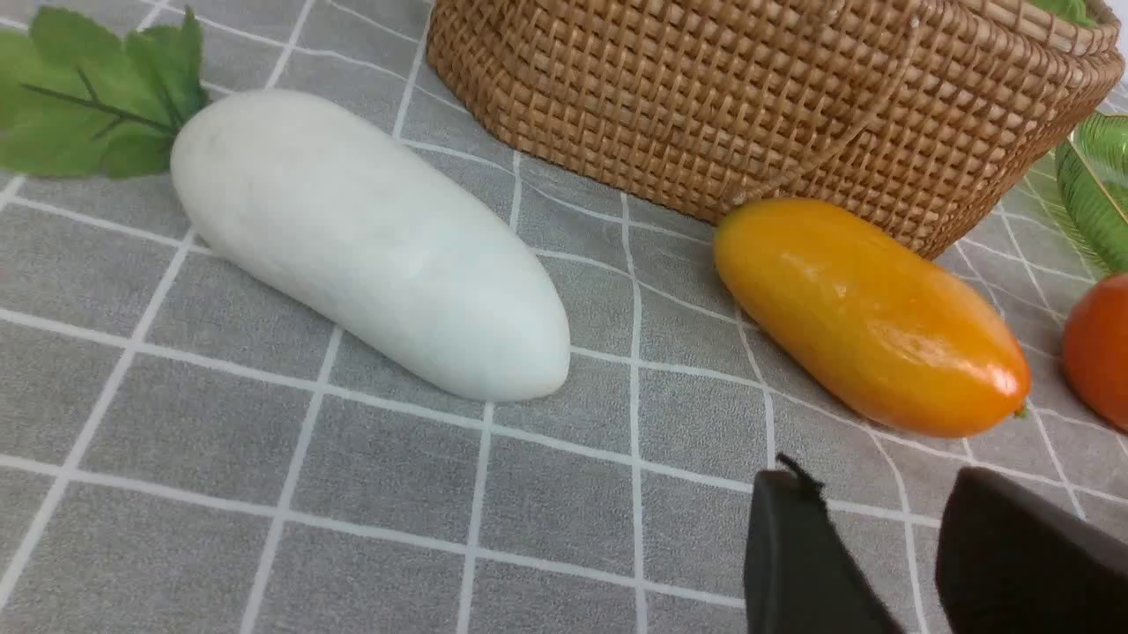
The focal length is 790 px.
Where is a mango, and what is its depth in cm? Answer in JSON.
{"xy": [869, 318], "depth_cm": 26.2}
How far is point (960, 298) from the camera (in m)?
0.273
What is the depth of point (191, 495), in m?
0.186
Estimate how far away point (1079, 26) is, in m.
0.283
